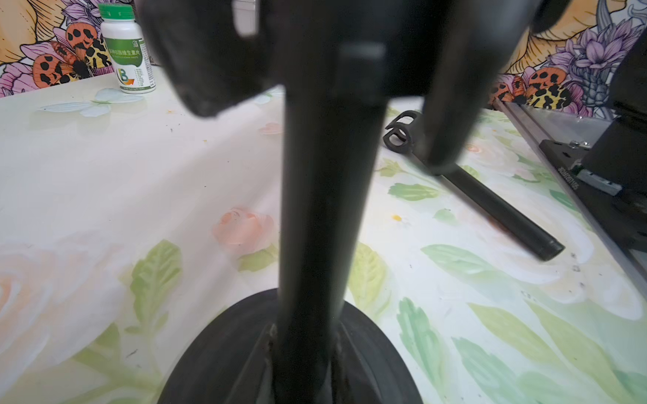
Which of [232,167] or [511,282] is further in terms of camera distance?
[232,167]

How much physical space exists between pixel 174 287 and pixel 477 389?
174 millimetres

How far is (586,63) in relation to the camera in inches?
19.11

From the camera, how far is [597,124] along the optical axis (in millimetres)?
482

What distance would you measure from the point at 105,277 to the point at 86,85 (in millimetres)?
403

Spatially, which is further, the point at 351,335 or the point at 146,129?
the point at 146,129

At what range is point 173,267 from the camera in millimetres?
159

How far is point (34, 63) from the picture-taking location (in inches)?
14.22

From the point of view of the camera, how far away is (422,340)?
146mm

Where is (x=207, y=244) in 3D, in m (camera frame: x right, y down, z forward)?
(-0.084, 0.029, 0.176)

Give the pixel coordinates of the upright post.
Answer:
(327, 212)

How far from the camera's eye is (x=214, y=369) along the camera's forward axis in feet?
0.36

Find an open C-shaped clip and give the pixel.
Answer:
(401, 134)

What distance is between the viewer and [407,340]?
0.14 metres

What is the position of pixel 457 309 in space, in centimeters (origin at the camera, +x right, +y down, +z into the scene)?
(8.4, 6.3, 16.5)

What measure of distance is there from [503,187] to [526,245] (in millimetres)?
89

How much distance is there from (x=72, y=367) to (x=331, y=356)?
0.13 metres

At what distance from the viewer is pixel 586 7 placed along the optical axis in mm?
448

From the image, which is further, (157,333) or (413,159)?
(413,159)
